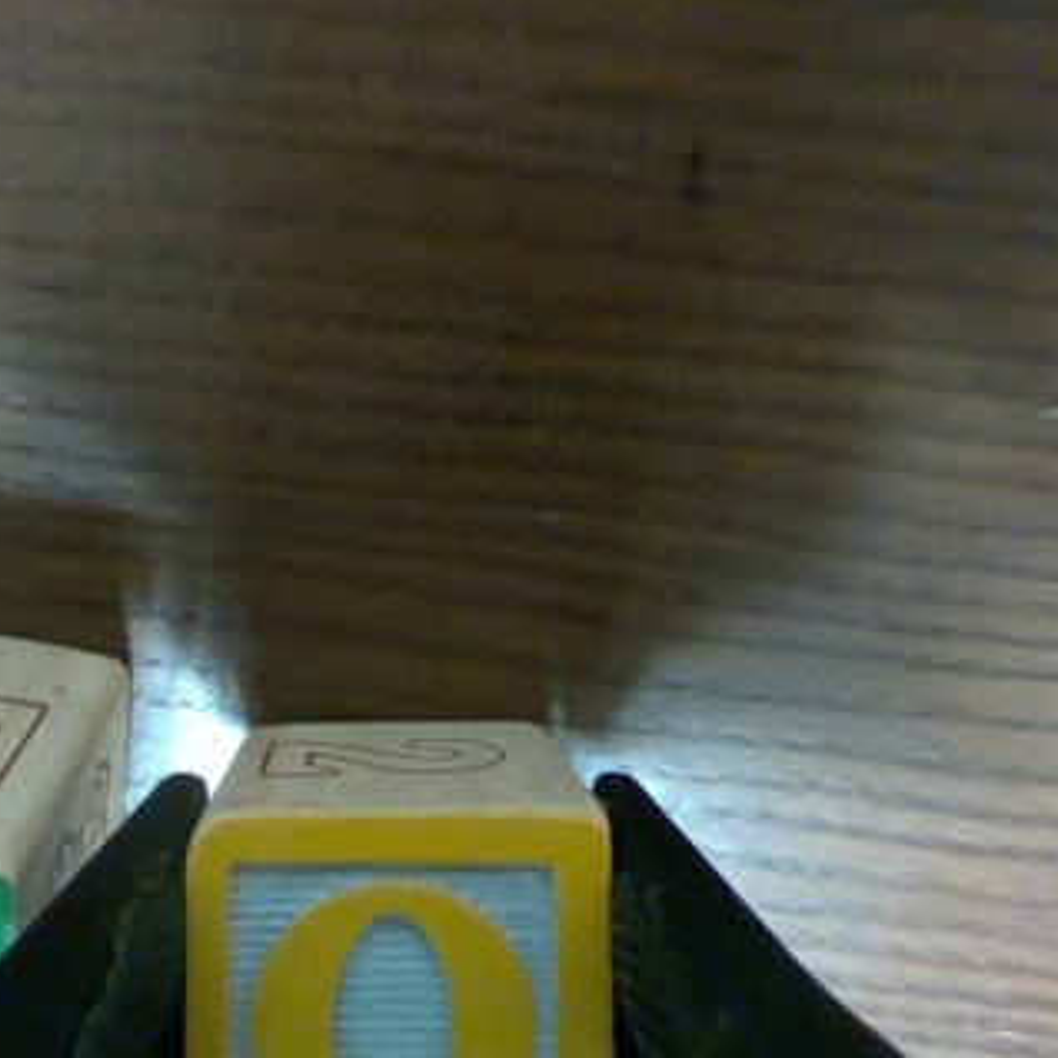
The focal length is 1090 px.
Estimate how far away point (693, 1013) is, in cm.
6.1
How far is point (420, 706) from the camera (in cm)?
10.4
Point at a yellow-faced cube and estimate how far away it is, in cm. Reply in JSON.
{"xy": [397, 856], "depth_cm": 7.5}
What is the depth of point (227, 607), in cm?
10.2
